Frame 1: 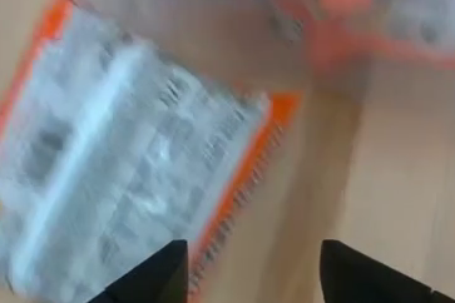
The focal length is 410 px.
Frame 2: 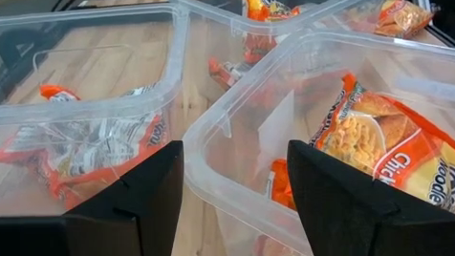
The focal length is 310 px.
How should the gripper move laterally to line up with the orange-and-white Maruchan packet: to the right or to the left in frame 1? left
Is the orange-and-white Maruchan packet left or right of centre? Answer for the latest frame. right
